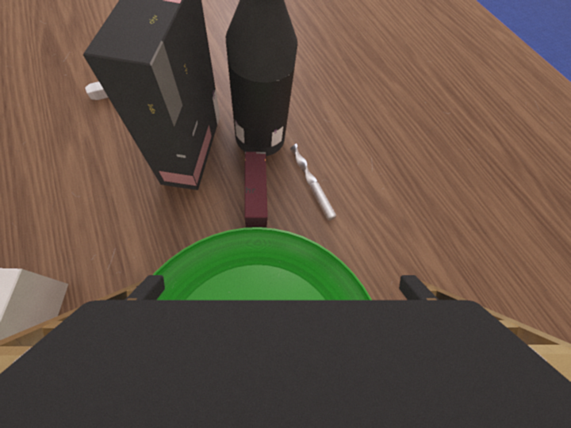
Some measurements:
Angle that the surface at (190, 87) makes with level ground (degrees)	90
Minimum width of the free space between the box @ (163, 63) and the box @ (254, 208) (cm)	4.2
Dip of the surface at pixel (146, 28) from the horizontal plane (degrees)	0
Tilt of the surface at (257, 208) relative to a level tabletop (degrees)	0
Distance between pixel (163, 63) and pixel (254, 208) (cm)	12.9
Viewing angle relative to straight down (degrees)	26
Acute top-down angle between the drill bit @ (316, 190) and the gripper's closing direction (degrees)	66
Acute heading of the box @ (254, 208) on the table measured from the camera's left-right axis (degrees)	87
